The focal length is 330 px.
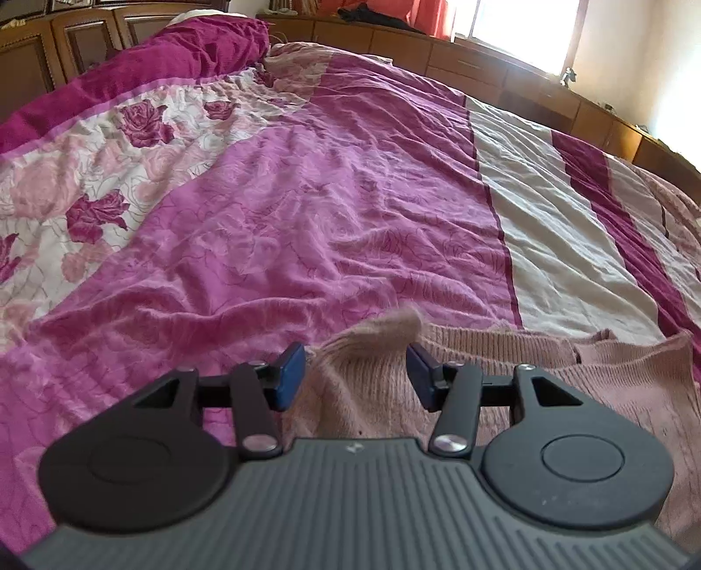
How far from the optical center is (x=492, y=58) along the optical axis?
1.73 metres

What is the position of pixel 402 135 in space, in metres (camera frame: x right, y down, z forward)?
(0.097, -0.271, 0.620)

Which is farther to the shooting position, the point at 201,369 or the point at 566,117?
the point at 566,117

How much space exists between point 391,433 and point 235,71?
99.9cm

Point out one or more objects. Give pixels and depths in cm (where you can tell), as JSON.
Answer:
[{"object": "knit", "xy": [377, 347], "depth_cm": 21.2}, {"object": "wooden ledge", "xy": [504, 75], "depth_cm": 178.2}, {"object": "dusty-pink knitted garment", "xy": [548, 364]}, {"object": "rose-print panel", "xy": [88, 184], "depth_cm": 31.4}]

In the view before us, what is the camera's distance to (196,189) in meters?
0.37

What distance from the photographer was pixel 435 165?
55.3cm

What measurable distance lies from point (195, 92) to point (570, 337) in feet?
2.70

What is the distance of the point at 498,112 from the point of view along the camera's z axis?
88.6 centimetres

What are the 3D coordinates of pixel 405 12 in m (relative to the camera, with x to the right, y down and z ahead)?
(0.355, -1.792, 1.731)

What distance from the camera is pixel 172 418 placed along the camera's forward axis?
0.203 feet

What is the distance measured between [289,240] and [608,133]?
2.64 metres

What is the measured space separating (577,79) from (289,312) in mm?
3128

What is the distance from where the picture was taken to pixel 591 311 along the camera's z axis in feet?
1.09

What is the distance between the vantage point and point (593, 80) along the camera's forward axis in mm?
1925

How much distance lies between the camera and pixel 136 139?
1.390 feet

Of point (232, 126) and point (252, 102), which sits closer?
point (232, 126)

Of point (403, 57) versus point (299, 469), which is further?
point (403, 57)
